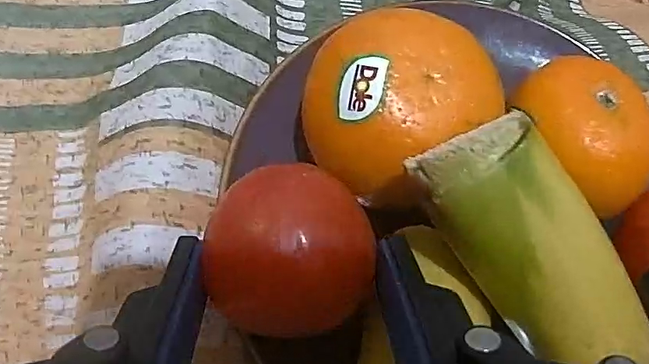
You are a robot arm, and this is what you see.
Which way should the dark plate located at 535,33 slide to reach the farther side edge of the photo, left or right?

Left

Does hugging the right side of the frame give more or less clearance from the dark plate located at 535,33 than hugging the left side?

Less

